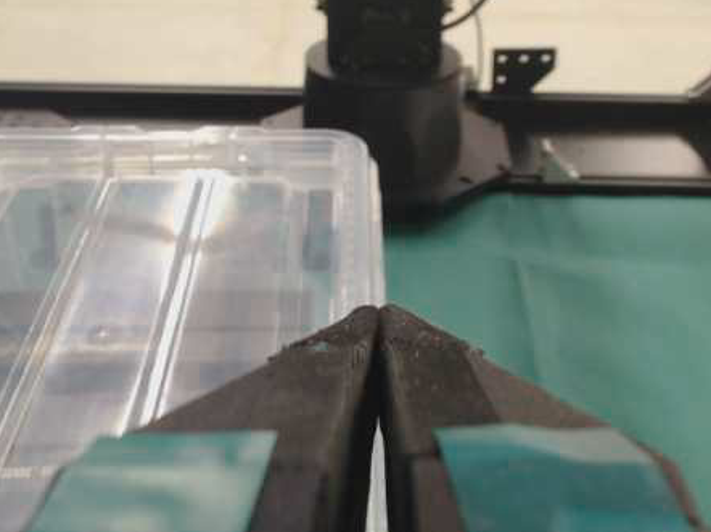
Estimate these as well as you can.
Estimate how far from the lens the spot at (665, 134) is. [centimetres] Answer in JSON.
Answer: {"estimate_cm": 87.3}
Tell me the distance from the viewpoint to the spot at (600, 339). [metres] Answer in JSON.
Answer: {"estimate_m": 0.639}
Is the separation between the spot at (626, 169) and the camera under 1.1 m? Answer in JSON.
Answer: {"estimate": true}
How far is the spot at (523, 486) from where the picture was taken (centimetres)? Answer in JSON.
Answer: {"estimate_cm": 8.1}
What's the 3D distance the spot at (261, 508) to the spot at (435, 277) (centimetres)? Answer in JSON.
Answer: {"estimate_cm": 62.5}
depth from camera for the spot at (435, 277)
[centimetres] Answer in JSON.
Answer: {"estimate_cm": 70.1}
